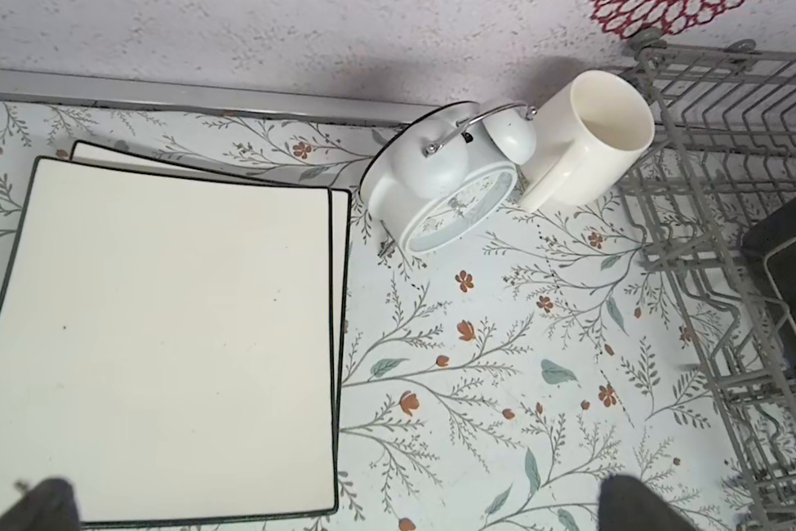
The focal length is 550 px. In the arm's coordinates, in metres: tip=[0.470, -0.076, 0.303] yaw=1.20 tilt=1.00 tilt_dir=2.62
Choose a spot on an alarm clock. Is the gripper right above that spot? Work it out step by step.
Alarm clock: at (438, 176)
Going straight down, the gripper lands at: (253, 518)
Error right in the picture ≈ 0.092 m
Error up in the picture ≈ 0.174 m
Picture right, in the arm's axes = (cos(yaw), sin(yaw)) = (cos(1.20), sin(1.20)) = (0.362, 0.932)
Picture up, in the arm's axes = (-sin(yaw), cos(yaw)) = (-0.932, 0.362)
Move = error right × picture right + error up × picture up = 0.092 × (0.362, 0.932) + 0.174 × (-0.932, 0.362) = (-0.129, 0.149) m
Target = tip + move = (0.470, -0.076) + (-0.129, 0.149) = (0.341, 0.073) m
Distance to move = √((-0.129)² + 0.149²) = 0.197 m
Lined up (within 0.02 m)? 0.197 ≥ 0.02, so no
